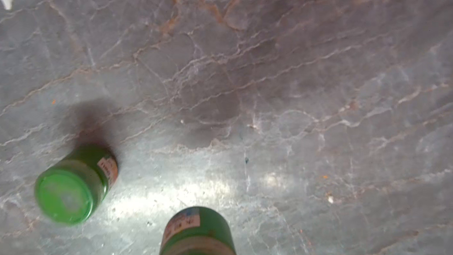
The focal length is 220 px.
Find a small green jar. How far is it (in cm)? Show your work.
Pixel: (72, 187)
Endpoints: (60, 160), (95, 208)
Size in pixels = sqrt((95 - 60)^2 + (208 - 160)^2) = 59 px
Physical size ≈ 3.1 cm
Distance from the camera = focal length * physical size / size in pixels = 220 * 3.1 / 59 = 11.6 cm
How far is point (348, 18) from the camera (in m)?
0.121
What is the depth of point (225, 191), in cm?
15.9
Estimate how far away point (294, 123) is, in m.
0.142
